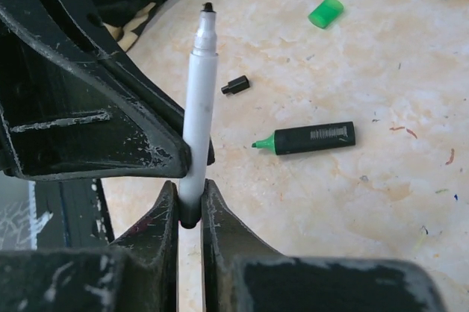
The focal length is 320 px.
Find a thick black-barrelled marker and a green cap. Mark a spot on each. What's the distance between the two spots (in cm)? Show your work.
Thick black-barrelled marker: at (311, 138), depth ≈ 30.6 cm
Green cap: at (328, 10), depth ≈ 36.5 cm
Gap in the image plane ≈ 15.2 cm
Depth gap = 36.5 - 30.6 = 5.9 cm
Straight-line distance = √(gap in the image plane² + depth gap²) = √(15.2² + 5.9²) = 16.3 cm
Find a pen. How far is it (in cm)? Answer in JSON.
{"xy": [203, 57], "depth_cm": 9.7}
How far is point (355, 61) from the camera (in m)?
0.334
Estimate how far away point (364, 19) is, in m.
0.351
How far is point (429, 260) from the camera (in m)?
0.233
